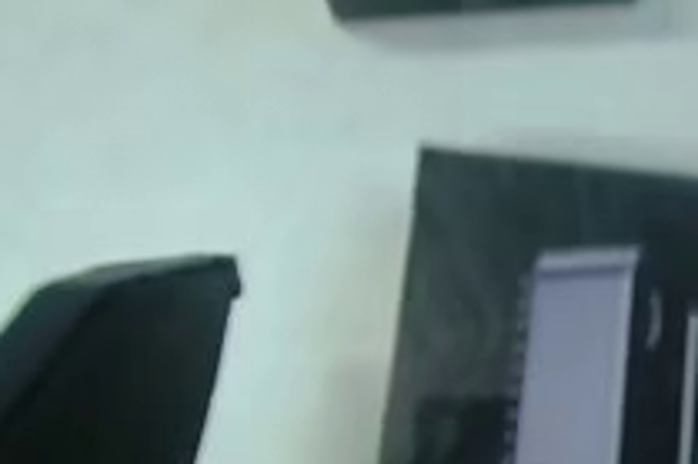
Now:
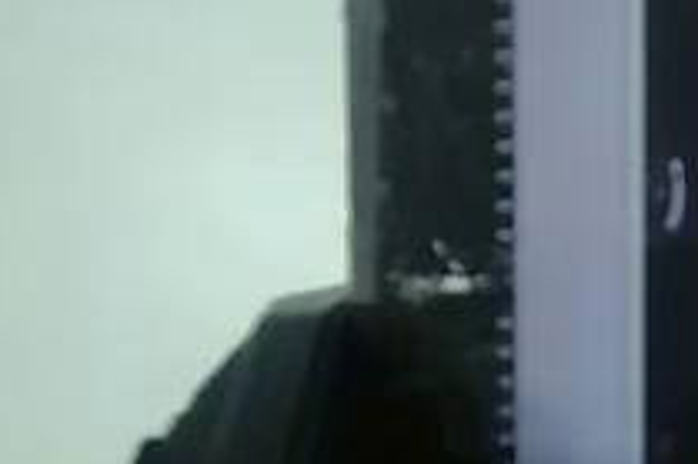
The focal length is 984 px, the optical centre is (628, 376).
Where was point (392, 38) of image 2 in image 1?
moved
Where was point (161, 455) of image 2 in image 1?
on the gripper
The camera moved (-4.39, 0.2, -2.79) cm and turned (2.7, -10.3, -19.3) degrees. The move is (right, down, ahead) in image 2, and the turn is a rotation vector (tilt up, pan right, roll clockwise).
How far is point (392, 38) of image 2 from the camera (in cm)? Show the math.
In image 1: it moved, so can't triangulate
Depth ≈ 9.7 cm
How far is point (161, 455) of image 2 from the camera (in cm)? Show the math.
In image 1: it moves with the camera, so can't triangulate
Depth ≈ 8.1 cm
